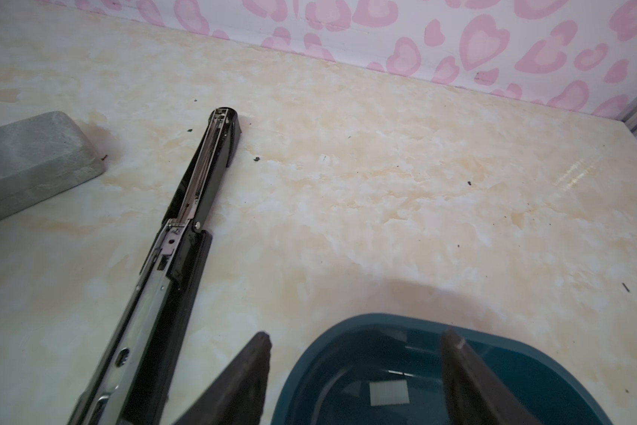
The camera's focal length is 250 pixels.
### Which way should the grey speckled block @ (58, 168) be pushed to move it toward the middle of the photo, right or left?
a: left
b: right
b

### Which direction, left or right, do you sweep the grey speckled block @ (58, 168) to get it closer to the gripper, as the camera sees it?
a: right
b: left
a

